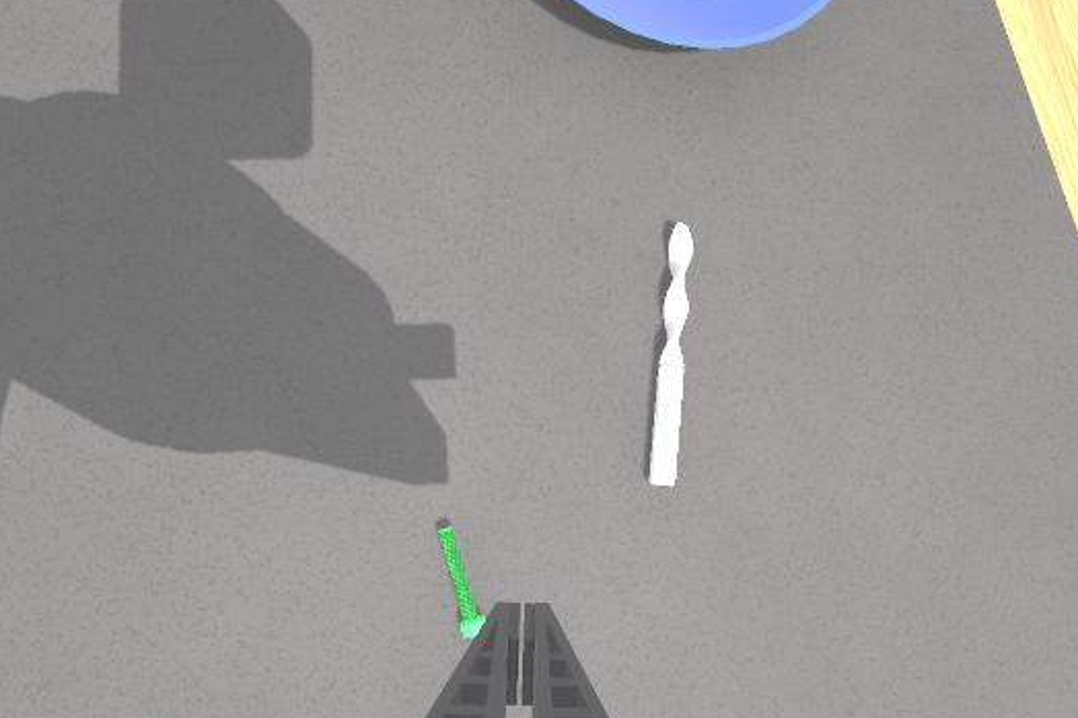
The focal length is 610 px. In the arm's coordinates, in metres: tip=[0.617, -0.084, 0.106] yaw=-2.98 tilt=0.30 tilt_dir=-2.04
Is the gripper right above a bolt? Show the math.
Bolt: at (461, 585)
Where the gripper would land: (484, 575)
Error right in the picture ~ -0.007 m
Error up in the picture ~ -0.002 m
Picture right, in the arm's axes = (cos(yaw), sin(yaw)) = (cos(-2.98), sin(-2.98)) = (-0.987, -0.161)
Picture up, in the arm's axes = (-sin(yaw), cos(yaw)) = (0.161, -0.987)
Move = error right * picture right + error up * picture up = -0.007 * (-0.987, -0.161) + (-0.002) * (0.161, -0.987) = (0.007, 0.003) m
Target = tip + move = (0.617, -0.084) + (0.007, 0.003) = (0.624, -0.081) m
Length of the move = sqrt(0.007**2 + 0.003**2) = 0.008 m
Lined up (within 0.02 m)? 0.008 < 0.02, so yes
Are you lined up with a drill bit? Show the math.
Drill bit: at (671, 365)
Where the gripper would land: (484, 575)
Error right in the picture ~ 0.062 m
Error up in the picture ~ 0.074 m
Picture right, in the arm's axes = (cos(yaw), sin(yaw)) = (cos(-2.98), sin(-2.98)) = (-0.987, -0.161)
Picture up, in the arm's axes = (-sin(yaw), cos(yaw)) = (0.161, -0.987)
Move = error right * picture right + error up * picture up = 0.062 * (-0.987, -0.161) + 0.074 * (0.161, -0.987) = (-0.049, -0.083) m
Target = tip + move = (0.617, -0.084) + (-0.049, -0.083) = (0.568, -0.167) m
Length of the move = sqrt((-0.049)**2 + (-0.083)**2) = 0.096 m
Lined up (within 0.02 m)? 0.096 >= 0.02, so no
